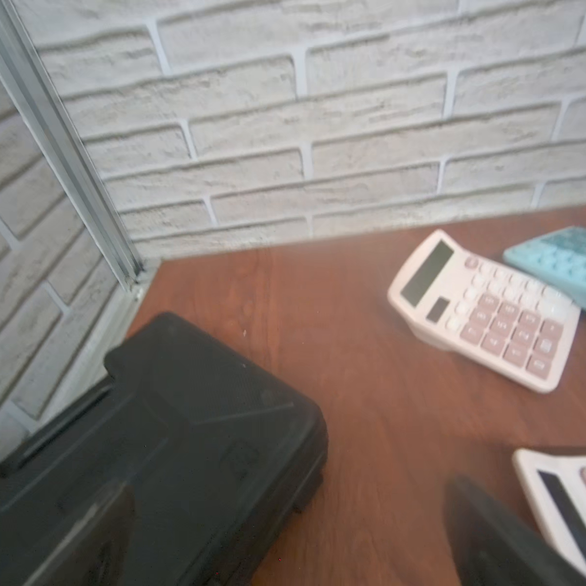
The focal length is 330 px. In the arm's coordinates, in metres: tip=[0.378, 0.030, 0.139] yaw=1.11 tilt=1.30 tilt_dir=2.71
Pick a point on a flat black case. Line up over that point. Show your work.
Flat black case: at (113, 457)
Going straight down, the gripper lands: below the picture
Gap right in the picture ≈ -0.128 m
Gap up in the picture ≈ 0.057 m
Picture right, in the arm's axes = (cos(yaw), sin(yaw)) = (cos(1.11), sin(1.11)) = (0.445, 0.896)
Picture up, in the arm's axes = (-sin(yaw), cos(yaw)) = (-0.896, 0.445)
Move = gap right * picture right + gap up * picture up = -0.128 * (0.445, 0.896) + 0.057 * (-0.896, 0.445) = (-0.108, -0.089) m
Goal = tip + move = (0.378, 0.030) + (-0.108, -0.089) = (0.270, -0.059) m
Distance to move = sqrt((-0.108)^2 + (-0.089)^2) = 0.140 m
Already lined up (within 0.02 m)? 0.140 >= 0.02, so no
